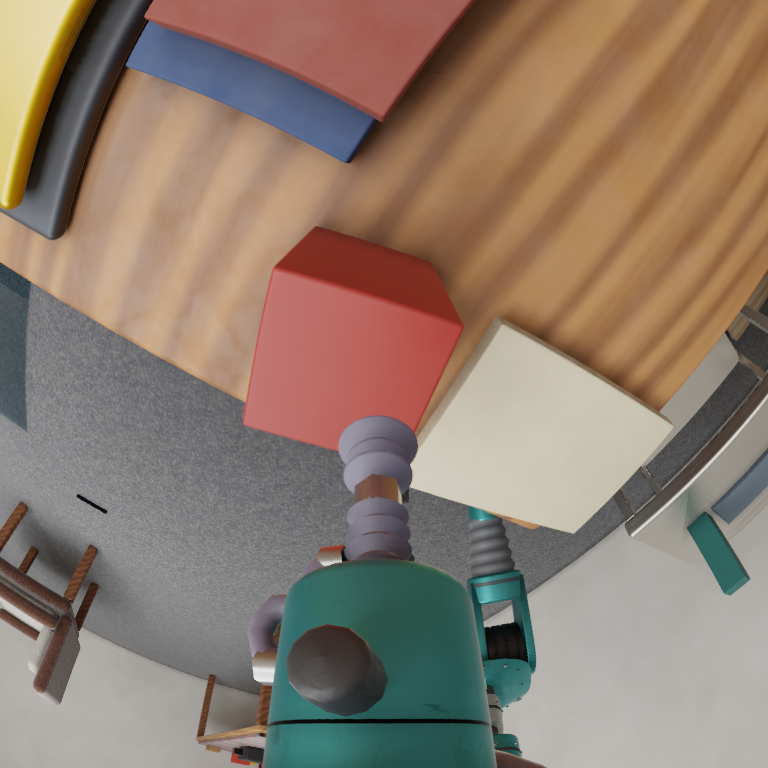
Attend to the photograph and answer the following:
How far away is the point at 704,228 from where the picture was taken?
8.95 inches

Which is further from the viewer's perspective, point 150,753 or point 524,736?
point 150,753

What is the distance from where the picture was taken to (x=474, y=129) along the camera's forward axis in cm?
20.5

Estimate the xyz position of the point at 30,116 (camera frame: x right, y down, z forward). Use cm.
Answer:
(-22.6, -17.1, 13.8)

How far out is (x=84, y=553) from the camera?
5.826 feet

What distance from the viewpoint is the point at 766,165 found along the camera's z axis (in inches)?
7.46

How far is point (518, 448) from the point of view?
1.019 ft

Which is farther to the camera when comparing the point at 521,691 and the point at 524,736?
the point at 524,736

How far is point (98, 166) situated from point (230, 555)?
182.5cm

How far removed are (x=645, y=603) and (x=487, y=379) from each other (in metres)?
1.72

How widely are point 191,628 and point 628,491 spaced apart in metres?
2.83

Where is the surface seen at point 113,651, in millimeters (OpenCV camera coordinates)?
(-2638, 2609, 2605)

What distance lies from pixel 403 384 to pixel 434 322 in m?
0.03

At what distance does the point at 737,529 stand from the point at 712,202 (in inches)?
36.80

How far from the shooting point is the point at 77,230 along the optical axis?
22.4 centimetres

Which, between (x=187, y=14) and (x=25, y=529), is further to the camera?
(x=25, y=529)

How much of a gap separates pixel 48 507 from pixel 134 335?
7.295 ft

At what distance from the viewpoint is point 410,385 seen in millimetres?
170

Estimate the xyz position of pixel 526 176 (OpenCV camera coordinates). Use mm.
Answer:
(91, -133, 220)

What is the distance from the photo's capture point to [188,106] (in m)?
0.19

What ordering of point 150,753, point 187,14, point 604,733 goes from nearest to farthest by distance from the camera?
point 187,14 < point 604,733 < point 150,753

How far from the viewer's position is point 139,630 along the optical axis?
2.36m

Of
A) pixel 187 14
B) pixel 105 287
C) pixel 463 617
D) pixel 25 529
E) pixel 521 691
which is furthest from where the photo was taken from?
pixel 25 529
